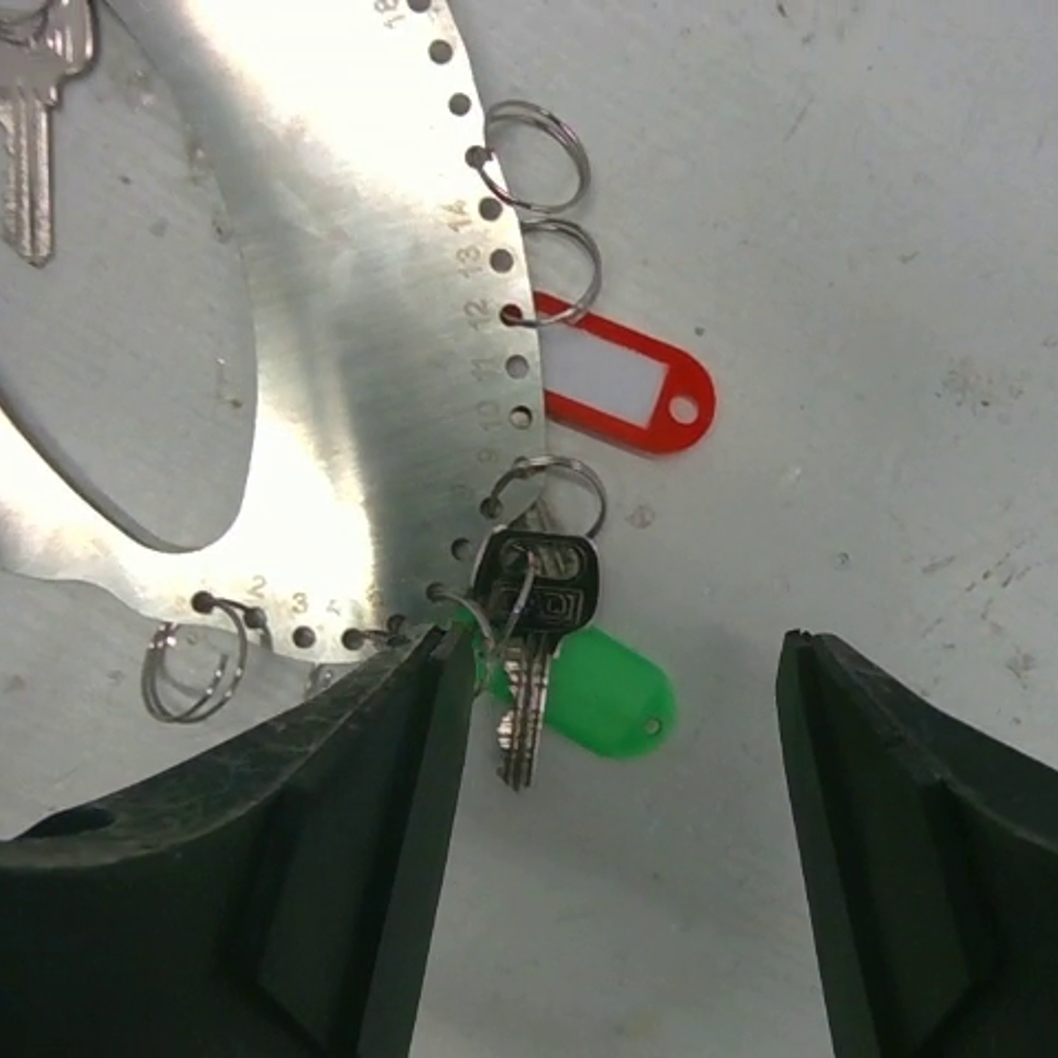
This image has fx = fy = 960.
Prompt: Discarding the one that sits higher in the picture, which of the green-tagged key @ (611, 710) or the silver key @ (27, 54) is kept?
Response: the green-tagged key

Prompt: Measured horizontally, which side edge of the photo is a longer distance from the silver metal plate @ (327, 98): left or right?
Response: right

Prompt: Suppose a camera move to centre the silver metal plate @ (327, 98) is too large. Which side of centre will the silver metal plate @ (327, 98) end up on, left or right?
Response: right

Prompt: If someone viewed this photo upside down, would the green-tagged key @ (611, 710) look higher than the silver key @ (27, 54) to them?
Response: yes

